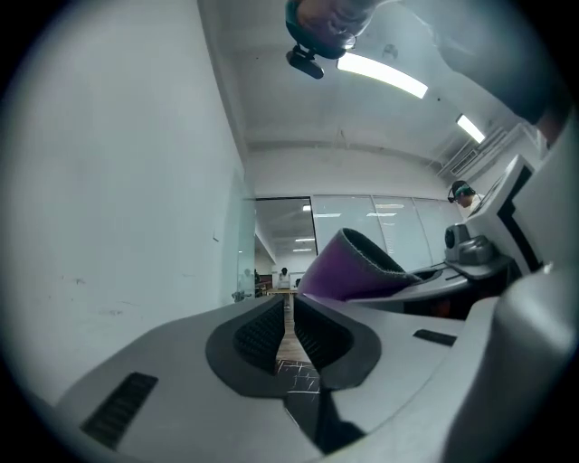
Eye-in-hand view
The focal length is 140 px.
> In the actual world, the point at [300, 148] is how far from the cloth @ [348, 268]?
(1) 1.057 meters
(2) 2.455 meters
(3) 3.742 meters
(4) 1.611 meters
(2) 2.455 meters
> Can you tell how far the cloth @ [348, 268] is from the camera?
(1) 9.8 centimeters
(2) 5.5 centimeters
(1) 9.8 centimeters
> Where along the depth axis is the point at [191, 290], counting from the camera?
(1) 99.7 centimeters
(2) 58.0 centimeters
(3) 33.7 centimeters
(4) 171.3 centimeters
(2) 58.0 centimeters
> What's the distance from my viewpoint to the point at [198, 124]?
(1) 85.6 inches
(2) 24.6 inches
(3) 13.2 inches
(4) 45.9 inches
(2) 24.6 inches
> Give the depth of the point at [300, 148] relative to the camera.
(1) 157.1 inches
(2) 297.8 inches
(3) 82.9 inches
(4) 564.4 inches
(3) 82.9 inches
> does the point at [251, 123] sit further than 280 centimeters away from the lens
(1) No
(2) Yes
(1) No
